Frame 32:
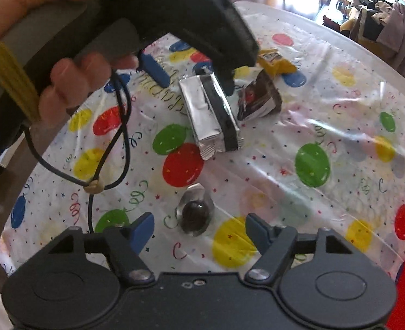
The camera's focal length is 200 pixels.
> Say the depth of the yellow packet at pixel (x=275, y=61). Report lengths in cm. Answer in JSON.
{"estimate_cm": 24.1}
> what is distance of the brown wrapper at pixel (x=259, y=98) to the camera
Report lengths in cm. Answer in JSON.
{"estimate_cm": 20.2}
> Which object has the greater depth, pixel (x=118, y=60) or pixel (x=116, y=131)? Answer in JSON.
{"estimate": "pixel (x=116, y=131)"}
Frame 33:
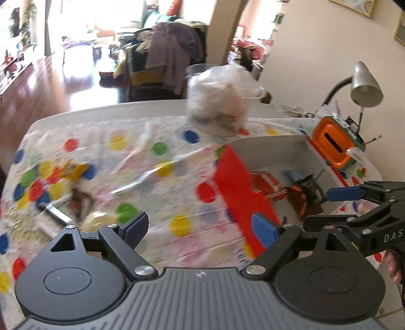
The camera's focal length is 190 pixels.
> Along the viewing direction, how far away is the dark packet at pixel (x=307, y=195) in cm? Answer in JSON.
{"estimate_cm": 37.3}
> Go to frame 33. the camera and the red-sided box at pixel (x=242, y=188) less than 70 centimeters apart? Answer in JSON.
{"estimate": true}
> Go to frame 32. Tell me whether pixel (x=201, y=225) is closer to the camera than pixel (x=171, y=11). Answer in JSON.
{"estimate": false}
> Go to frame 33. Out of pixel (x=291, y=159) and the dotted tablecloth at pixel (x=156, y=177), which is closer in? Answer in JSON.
{"estimate": "dotted tablecloth at pixel (x=156, y=177)"}
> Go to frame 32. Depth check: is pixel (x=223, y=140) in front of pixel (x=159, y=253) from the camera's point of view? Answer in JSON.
{"estimate": false}
